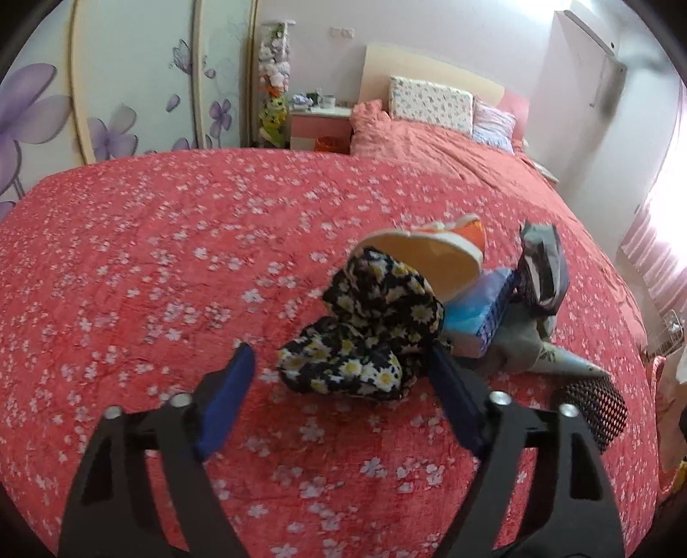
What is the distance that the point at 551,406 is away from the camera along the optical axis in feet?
0.413

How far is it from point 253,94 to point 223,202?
1.986 meters

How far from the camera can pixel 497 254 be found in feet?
0.753

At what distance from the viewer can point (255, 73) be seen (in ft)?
4.645

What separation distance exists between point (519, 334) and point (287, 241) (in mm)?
170

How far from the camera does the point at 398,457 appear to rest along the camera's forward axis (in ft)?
0.351

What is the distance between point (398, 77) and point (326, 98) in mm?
544

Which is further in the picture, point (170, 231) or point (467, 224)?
point (170, 231)

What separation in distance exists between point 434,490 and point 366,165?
0.335m

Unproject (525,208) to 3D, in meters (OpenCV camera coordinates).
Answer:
(0.284, -0.113, 0.328)

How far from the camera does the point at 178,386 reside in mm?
113

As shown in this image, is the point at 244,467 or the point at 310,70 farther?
the point at 310,70

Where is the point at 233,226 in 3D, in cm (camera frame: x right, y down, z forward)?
(-9.0, -4.5, 20.2)

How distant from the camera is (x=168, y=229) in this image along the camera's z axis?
19.1 centimetres

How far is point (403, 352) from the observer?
103mm

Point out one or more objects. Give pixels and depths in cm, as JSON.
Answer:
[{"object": "daisy-print cloth", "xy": [369, 335], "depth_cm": 10.7}, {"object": "red flowered table", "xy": [150, 266], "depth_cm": 16.2}]

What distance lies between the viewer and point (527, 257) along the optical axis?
0.115m

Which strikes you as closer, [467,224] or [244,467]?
[244,467]
